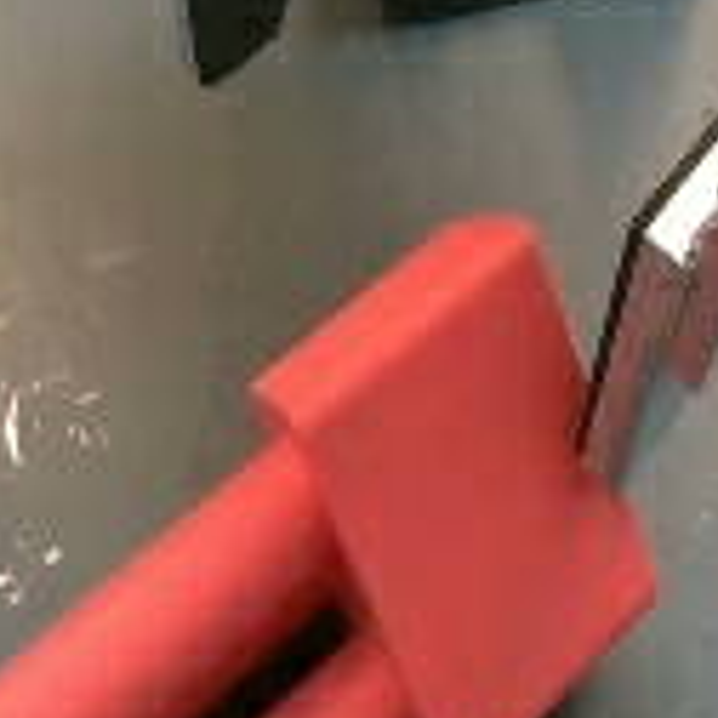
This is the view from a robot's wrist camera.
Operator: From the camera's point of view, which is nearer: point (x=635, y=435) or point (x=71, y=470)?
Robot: point (x=635, y=435)
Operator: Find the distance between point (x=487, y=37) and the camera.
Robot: ~9 inches
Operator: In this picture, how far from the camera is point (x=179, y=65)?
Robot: ~9 inches
